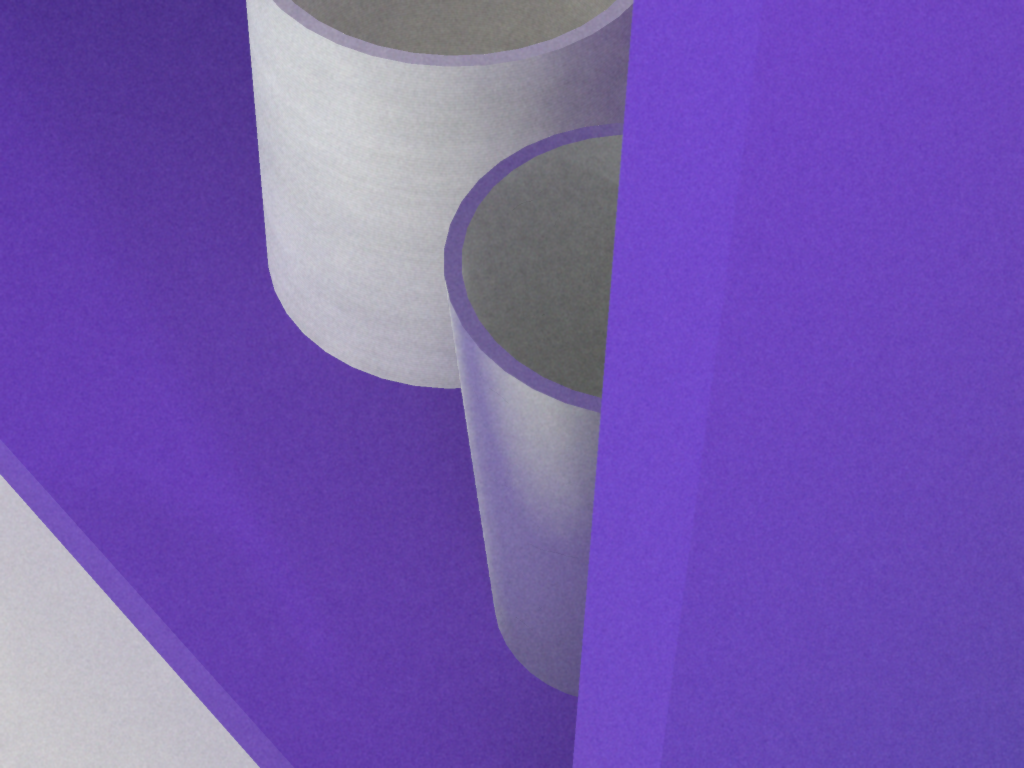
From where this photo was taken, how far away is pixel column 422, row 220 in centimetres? 46.5 centimetres
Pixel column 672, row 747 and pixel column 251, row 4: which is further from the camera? pixel column 251, row 4
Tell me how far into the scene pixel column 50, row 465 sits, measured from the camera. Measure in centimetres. 48.8 centimetres
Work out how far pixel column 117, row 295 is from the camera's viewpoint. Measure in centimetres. 51.9 centimetres
